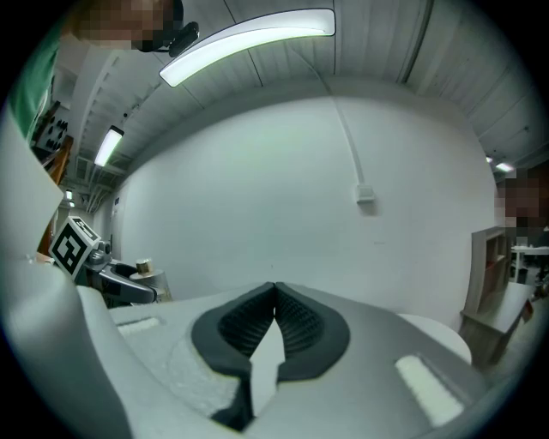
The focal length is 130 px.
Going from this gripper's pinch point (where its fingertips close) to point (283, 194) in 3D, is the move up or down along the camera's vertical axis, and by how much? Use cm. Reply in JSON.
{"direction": "up", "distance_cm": 19.4}

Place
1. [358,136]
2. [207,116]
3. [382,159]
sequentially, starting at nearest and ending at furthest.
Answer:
[382,159] < [358,136] < [207,116]

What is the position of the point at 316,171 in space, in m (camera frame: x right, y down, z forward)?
(0.239, -0.277, 0.704)

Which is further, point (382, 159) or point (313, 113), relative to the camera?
point (313, 113)

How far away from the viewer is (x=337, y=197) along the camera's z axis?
2.154 feet

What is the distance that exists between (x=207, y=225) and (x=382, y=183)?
44.37 inches

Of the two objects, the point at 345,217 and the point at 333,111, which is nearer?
the point at 345,217

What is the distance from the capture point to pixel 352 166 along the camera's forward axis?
0.658 metres

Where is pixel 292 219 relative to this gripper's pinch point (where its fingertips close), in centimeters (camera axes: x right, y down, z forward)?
(9.6, -4.7, 59.1)

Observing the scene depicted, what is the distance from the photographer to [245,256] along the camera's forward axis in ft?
2.389

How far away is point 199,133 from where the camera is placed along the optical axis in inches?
40.05

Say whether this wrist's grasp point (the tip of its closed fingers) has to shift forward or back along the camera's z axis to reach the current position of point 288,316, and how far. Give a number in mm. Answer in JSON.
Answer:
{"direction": "back", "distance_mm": 21}

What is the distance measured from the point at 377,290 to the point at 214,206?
1.109m

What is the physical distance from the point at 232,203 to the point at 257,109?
0.841 m

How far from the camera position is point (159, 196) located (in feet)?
3.368

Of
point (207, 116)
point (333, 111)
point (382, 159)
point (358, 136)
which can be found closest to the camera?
point (382, 159)

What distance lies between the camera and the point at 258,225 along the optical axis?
0.738 m

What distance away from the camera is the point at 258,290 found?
0.097 m

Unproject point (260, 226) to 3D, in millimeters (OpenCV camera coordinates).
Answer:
(-87, 45, 734)

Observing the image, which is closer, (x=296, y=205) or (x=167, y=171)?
(x=296, y=205)

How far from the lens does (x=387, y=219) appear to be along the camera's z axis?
0.572m

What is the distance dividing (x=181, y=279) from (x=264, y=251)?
0.736 m

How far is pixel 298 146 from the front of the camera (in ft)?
2.473

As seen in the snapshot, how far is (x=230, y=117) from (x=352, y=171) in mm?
1096

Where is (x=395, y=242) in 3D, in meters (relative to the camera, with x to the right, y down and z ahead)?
(0.641, 0.125, 0.544)

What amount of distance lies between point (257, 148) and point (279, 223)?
0.538 meters

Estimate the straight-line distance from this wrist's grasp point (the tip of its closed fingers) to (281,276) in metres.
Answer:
0.615
